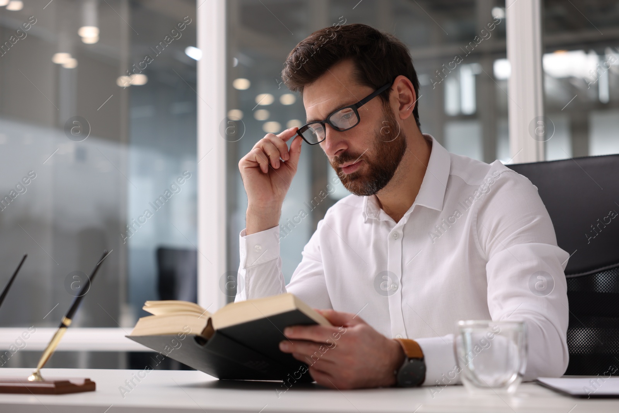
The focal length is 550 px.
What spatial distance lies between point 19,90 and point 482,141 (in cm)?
271

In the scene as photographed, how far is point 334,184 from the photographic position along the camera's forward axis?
2719 millimetres

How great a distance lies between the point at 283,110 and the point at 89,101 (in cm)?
121

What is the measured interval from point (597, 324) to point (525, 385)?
610mm

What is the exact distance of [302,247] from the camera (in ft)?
9.09

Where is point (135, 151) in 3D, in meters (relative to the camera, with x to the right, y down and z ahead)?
(-0.99, -0.31, 3.15)

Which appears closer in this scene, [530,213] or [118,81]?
[530,213]

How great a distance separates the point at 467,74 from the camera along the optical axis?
2635 millimetres

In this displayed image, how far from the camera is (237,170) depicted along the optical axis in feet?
9.43

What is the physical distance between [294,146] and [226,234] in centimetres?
126

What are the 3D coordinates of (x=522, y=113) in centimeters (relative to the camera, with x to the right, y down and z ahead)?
(92, -40, 239)

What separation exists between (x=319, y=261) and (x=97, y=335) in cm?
183

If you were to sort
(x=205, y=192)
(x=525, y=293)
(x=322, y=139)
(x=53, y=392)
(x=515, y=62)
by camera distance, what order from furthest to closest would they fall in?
1. (x=205, y=192)
2. (x=515, y=62)
3. (x=322, y=139)
4. (x=525, y=293)
5. (x=53, y=392)

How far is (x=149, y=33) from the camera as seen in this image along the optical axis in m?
3.16

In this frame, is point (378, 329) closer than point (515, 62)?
Yes

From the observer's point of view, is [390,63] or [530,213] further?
[390,63]

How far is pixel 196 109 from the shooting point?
3021 mm

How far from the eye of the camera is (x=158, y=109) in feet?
10.3

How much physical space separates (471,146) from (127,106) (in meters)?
1.91

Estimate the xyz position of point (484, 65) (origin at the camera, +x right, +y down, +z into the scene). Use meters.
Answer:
(0.82, -0.66, 2.61)

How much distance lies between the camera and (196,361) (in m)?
0.91

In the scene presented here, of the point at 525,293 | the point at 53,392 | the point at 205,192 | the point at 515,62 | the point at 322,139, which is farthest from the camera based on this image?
the point at 205,192

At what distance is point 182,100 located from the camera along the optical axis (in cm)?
307
